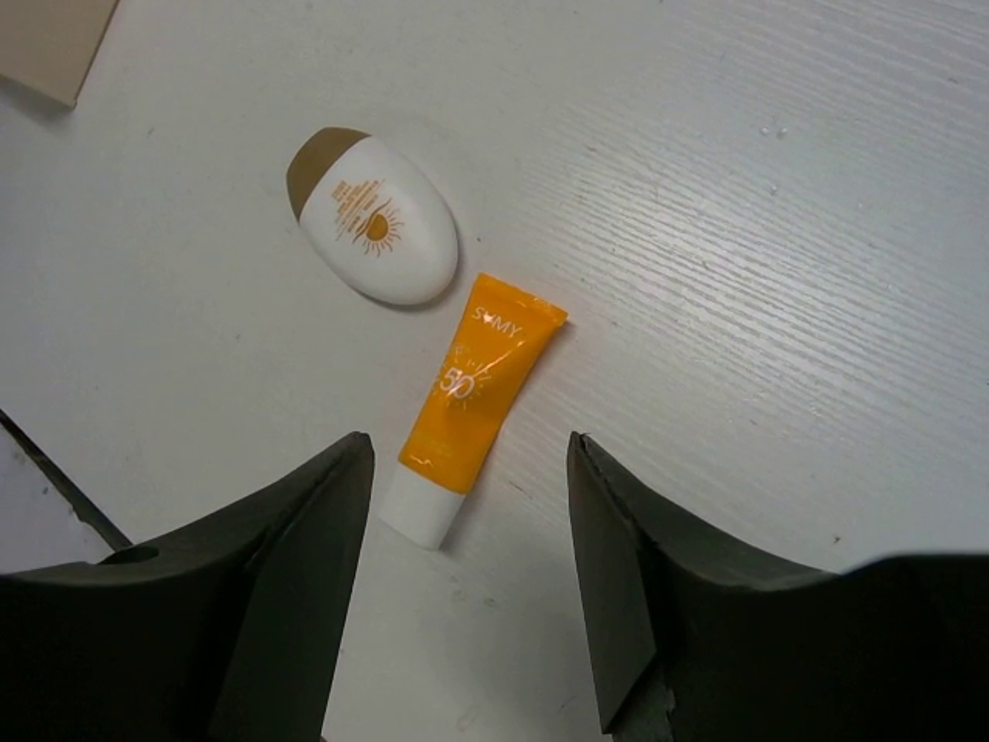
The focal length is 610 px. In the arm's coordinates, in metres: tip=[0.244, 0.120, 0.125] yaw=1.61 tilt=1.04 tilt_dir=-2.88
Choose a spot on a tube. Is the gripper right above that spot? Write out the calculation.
Tube: pixel (506, 328)
Spot straight below the gripper: (572, 448)
Gap right in the picture ≈ -0.023 m
Gap up in the picture ≈ 0.049 m
Picture right, in the arm's axes = (cos(yaw), sin(yaw)) = (cos(1.61), sin(1.61)) = (-0.039, 0.999)
Picture up, in the arm's axes = (-sin(yaw), cos(yaw)) = (-0.999, -0.039)
Move = gap right · picture right + gap up · picture up = -0.023 · (-0.039, 0.999) + 0.049 · (-0.999, -0.039) = (-0.048, -0.025) m
Target = tip + move = (0.244, 0.120) + (-0.048, -0.025) = (0.196, 0.095) m
Distance to move = √((-0.048)² + (-0.025)²) = 0.054 m
Lined up (within 0.02 m)? 0.054 ≥ 0.02, so no
